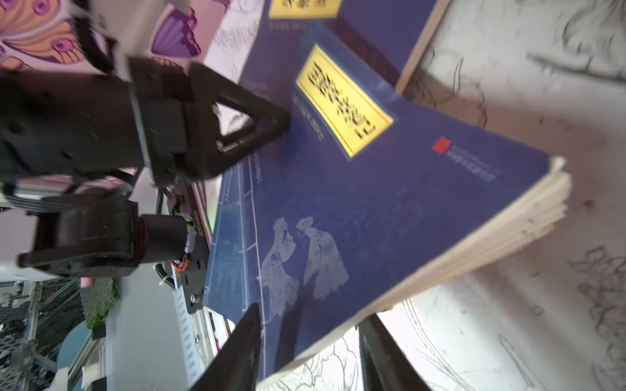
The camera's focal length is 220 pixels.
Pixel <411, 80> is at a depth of 16.3 cm.
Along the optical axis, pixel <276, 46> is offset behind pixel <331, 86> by 5.9 cm.
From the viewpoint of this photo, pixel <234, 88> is 14.3 cm away.
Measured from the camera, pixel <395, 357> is 6.5 cm away.
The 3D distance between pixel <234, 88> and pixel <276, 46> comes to 9.8 cm.
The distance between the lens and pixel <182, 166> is 13.8 cm.
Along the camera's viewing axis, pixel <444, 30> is 15.5 cm out.
